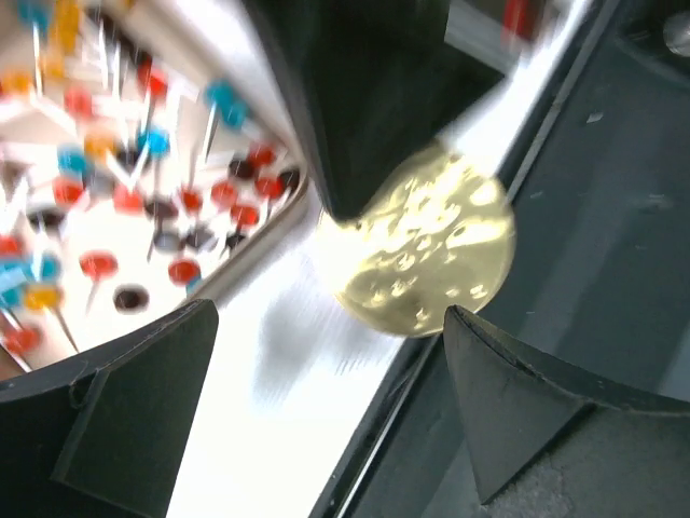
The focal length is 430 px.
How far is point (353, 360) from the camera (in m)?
0.243
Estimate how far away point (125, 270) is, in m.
0.231
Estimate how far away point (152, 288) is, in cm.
23.2
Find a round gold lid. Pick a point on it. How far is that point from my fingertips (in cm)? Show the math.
Where the fingertips would meet: pixel (328, 312), depth ≈ 14.9 cm
Round gold lid: pixel (429, 248), depth ≈ 17.8 cm
Forward = object depth - fingertip depth = 17.8 - 14.9 = 2.9 cm
Right of the fingertips ≈ 4.1 cm
Down from the fingertips ≈ -2.3 cm
Total distance = √(forward² + right² + down²) = √(2.9² + 4.1² + (-2.3)²) = 5.5 cm
